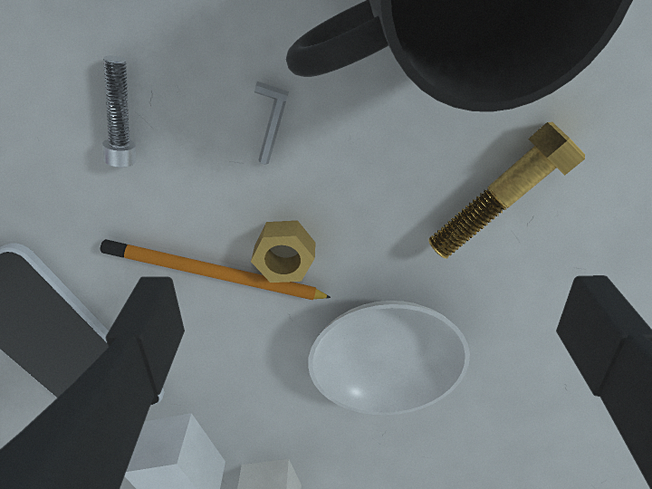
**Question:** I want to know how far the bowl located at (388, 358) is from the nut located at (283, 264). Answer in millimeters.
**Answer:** 110

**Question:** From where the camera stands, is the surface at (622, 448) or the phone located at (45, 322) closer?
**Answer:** phone located at (45, 322)

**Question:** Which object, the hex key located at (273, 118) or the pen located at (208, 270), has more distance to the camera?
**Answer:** pen

